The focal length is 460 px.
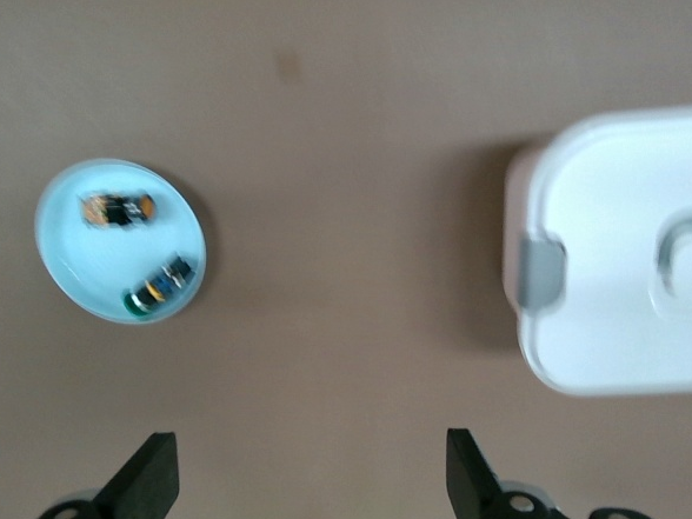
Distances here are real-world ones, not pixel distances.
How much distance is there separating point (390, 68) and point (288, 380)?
0.38 m

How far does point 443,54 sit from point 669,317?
0.32m

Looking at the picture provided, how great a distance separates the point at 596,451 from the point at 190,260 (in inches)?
22.88

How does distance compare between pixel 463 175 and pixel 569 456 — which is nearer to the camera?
pixel 463 175

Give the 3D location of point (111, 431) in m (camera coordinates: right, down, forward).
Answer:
(-0.313, 0.229, 0.599)

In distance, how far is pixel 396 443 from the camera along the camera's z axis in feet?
1.97

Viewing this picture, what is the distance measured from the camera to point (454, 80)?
475 millimetres

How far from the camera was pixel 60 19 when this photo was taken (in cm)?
46.1

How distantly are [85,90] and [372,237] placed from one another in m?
0.34

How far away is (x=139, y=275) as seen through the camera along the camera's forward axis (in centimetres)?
53.7

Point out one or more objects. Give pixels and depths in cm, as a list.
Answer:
- orange switch (119, 208): 48.8 cm
- plate (82, 274): 53.7 cm

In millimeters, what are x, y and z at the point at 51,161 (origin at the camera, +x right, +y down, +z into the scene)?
(-326, -108, 501)

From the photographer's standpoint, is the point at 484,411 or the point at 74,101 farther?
the point at 484,411

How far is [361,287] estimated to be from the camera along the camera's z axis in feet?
1.77

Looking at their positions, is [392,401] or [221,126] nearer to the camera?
[221,126]

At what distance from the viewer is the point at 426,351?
0.56 m

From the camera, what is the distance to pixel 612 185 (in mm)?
353

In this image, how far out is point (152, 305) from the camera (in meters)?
0.52
